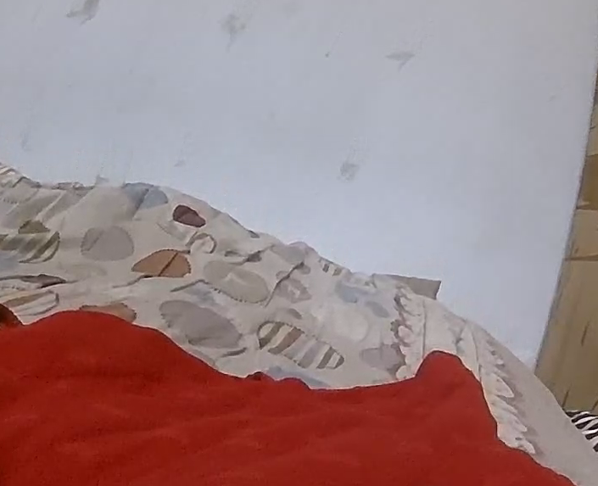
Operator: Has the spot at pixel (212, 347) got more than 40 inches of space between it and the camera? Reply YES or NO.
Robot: NO.
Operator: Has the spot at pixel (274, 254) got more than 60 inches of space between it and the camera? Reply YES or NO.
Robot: NO.
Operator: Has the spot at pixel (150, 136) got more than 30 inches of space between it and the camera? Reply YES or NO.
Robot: YES.
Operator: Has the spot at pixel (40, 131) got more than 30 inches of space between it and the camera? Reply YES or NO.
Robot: YES.
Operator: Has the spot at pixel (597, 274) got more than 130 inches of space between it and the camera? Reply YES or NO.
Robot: NO.
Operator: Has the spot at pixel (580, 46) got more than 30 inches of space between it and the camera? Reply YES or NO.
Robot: YES.
